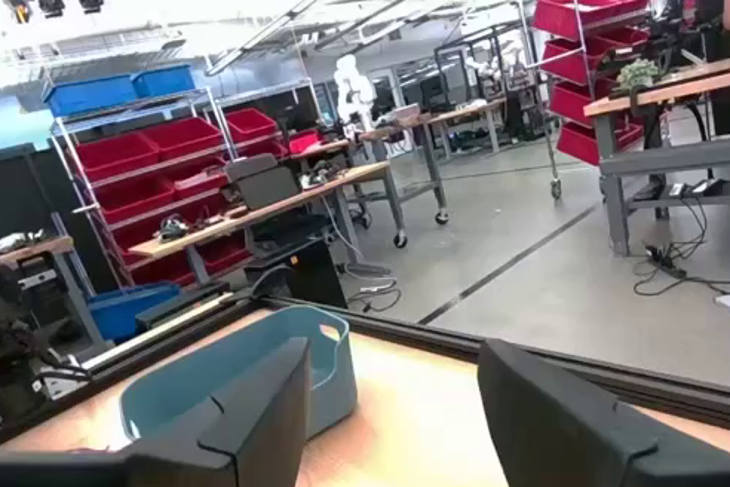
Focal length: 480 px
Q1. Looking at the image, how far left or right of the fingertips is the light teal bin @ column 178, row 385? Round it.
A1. 7 in to the left, roughly.

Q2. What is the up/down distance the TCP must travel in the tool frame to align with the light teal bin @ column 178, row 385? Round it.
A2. That's 8 in down, gripper frame.

